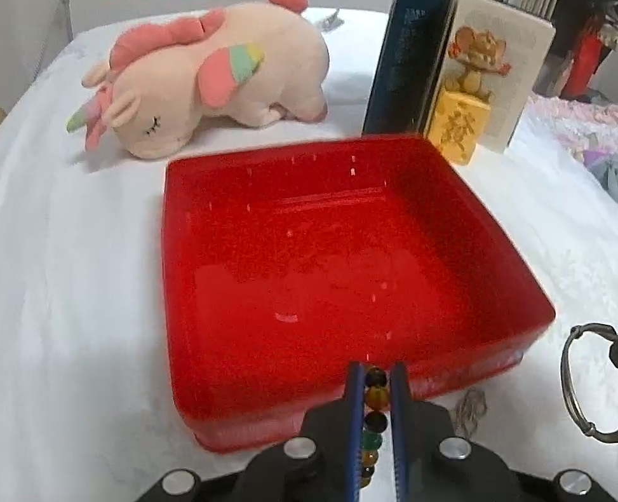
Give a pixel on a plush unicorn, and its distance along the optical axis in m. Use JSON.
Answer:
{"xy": [209, 79], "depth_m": 0.362}

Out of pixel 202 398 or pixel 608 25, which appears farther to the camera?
pixel 608 25

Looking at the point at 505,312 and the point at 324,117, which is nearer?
the point at 505,312

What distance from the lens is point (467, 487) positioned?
0.060 metres

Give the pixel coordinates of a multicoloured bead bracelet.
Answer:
[371,420]

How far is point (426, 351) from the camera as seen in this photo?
0.281 m

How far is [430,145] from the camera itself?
0.357 metres

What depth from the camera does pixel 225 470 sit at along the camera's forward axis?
216mm

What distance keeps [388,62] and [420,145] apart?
10.7 cm

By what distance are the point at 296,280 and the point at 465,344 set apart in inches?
5.78

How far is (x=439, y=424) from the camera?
0.082 m

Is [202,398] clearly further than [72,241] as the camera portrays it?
No

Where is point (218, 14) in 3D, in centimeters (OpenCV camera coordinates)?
(-11.0, -25.9, 36.9)

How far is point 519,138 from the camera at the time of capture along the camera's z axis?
0.544m

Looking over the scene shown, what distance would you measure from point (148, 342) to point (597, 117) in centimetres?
223.5

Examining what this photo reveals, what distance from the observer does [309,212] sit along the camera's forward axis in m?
0.380

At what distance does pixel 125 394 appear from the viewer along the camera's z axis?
0.245 m

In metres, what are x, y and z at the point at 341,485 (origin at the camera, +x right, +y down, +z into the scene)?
(0.005, 0.048, 0.070)

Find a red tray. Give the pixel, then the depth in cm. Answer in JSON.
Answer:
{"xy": [526, 316], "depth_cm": 25.6}

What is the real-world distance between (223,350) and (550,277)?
318 millimetres
